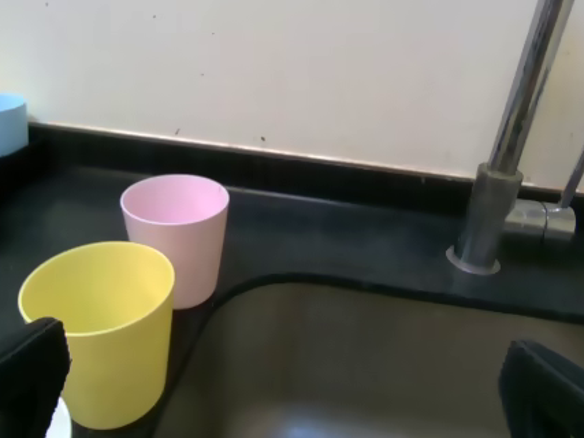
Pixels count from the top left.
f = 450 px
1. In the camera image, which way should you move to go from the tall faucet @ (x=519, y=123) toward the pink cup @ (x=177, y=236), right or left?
Left.
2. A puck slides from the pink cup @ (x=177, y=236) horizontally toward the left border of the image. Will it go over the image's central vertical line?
No.
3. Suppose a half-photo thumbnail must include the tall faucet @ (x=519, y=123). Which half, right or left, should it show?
Right.
